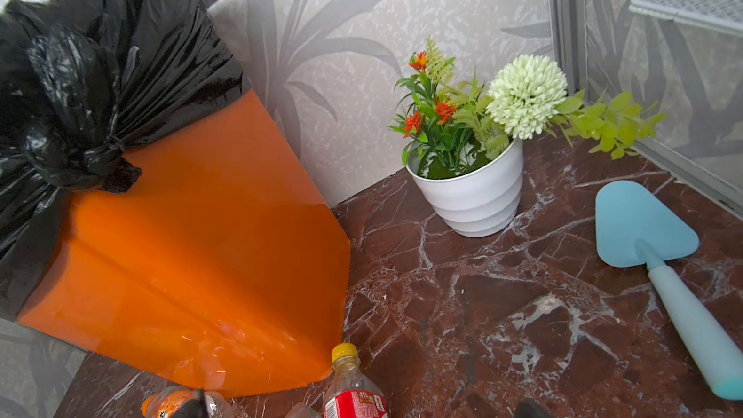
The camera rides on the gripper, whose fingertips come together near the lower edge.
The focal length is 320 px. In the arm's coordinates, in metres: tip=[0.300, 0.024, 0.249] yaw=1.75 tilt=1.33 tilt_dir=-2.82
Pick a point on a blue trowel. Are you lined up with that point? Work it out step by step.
Blue trowel: at (699, 330)
Spot straight below the gripper: below the picture
Offset right in the picture ≈ 0.172 m
Offset up in the picture ≈ 0.089 m
Picture right, in the arm's axes = (cos(yaw), sin(yaw)) = (cos(1.75), sin(1.75)) = (-0.178, 0.984)
Picture up, in the arm's axes = (-sin(yaw), cos(yaw)) = (-0.984, -0.178)
Move = offset right × picture right + offset up × picture up = 0.172 × (-0.178, 0.984) + 0.089 × (-0.984, -0.178) = (-0.118, 0.153) m
Goal = tip + move = (0.300, 0.024) + (-0.118, 0.153) = (0.182, 0.177) m
Length of the move = √((-0.118)² + 0.153²) = 0.193 m
Lined up (within 0.02 m)? 0.193 ≥ 0.02, so no
